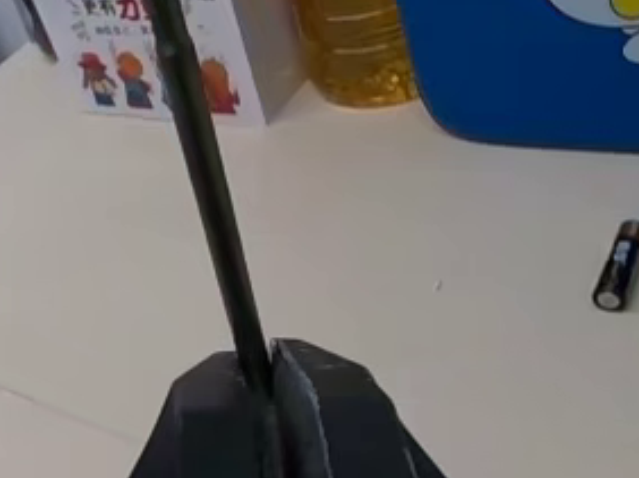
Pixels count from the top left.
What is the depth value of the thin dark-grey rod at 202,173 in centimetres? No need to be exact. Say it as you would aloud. Nine centimetres.
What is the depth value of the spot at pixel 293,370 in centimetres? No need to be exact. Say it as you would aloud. Nine centimetres.
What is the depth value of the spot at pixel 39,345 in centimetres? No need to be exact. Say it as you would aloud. Forty-six centimetres.
